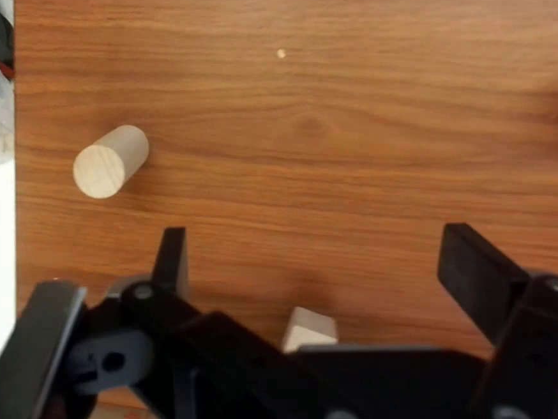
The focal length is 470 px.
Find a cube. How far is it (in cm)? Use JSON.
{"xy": [311, 329], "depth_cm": 30.6}
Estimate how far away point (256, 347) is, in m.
0.088
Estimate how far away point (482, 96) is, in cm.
29.2
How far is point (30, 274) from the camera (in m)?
0.363
